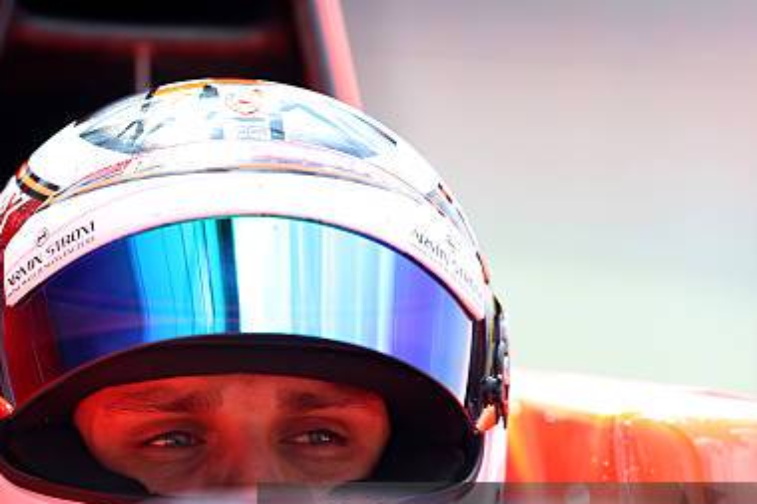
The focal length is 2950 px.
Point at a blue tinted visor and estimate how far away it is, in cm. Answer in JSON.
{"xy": [238, 299], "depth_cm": 130.5}
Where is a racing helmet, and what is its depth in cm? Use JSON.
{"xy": [214, 295], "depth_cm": 130.8}
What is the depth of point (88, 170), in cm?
140.1
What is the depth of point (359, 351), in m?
1.327
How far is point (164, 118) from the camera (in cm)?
142.8
